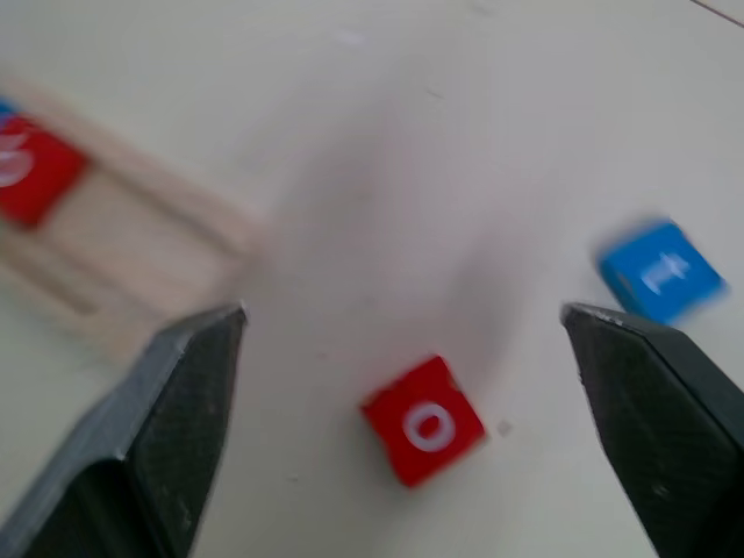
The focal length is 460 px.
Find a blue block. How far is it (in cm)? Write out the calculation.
Position in the image: (655, 272)
Edge pixels: (635, 232), (683, 312)
Span in pixels = sqrt((683 - 635)**2 + (312 - 232)**2) = 93 px
Real span ~ 3.1 cm
Depth = focal length * real span / span in pixels = 460 * 3.1 / 93 = 15.3 cm
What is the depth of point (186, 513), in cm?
6.8
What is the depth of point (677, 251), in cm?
15.5
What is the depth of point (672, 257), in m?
0.154
